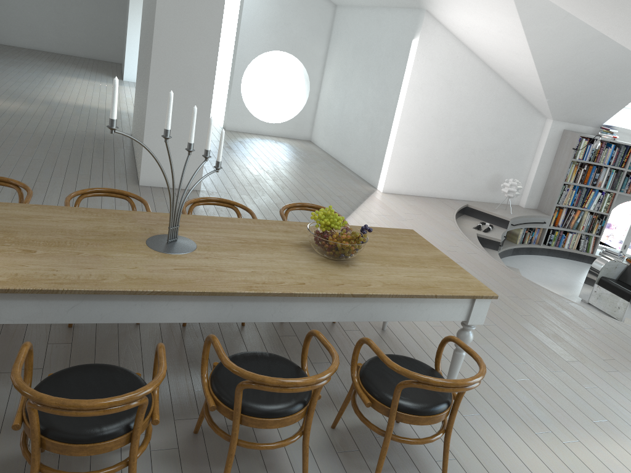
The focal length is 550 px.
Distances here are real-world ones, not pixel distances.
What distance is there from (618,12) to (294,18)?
21.8ft

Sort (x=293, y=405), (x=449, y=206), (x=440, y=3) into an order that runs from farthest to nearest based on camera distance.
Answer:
(x=449, y=206)
(x=440, y=3)
(x=293, y=405)

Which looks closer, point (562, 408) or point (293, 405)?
point (293, 405)

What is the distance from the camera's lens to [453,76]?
7887 millimetres

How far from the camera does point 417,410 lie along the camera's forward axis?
8.20 feet

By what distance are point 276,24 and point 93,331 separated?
26.1ft

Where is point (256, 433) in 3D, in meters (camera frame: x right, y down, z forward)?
(-0.31, 1.11, 2.84)

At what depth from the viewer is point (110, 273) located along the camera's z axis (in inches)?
97.9

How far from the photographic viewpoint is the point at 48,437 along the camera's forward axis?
6.43 ft

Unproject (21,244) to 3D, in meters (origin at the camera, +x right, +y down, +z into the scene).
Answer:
(-1.39, 0.12, 2.58)

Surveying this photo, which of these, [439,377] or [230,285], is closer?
[230,285]

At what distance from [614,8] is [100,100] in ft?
30.4

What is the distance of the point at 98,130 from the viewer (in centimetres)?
843

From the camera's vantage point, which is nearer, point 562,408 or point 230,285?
point 230,285

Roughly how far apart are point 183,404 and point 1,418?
858 mm

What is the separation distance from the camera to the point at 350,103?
9.42 metres

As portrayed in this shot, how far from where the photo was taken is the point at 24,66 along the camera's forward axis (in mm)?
13186

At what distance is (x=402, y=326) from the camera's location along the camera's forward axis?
426 centimetres

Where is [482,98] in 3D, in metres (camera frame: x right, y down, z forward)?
(2.51, -1.82, 8.18)

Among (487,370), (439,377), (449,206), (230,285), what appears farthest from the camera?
(449,206)

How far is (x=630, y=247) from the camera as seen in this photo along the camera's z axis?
2347cm

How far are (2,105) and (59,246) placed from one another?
7543 millimetres

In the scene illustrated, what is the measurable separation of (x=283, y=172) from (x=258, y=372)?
5.83 m
